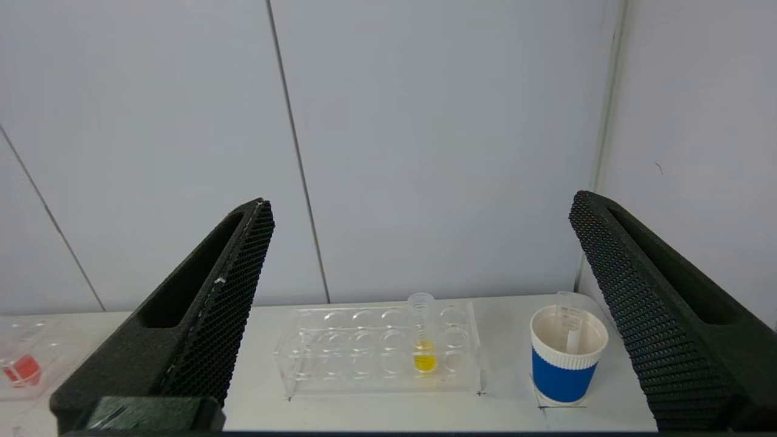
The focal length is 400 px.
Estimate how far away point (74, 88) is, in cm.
50.1
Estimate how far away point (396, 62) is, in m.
0.474
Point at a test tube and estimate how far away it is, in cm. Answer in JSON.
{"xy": [422, 301], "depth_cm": 53.3}
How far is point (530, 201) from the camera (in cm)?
56.0
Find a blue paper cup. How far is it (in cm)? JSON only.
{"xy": [562, 371], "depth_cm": 40.6}
